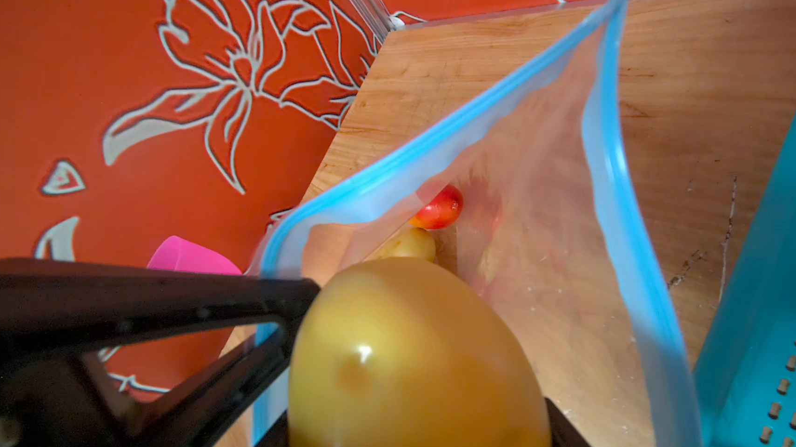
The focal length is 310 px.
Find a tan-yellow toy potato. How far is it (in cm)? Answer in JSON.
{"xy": [421, 428], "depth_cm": 6.2}
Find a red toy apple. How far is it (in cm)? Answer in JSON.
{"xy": [439, 213], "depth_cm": 35.1}
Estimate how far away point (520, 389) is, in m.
0.071
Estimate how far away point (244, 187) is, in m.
0.540
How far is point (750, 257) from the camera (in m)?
0.148
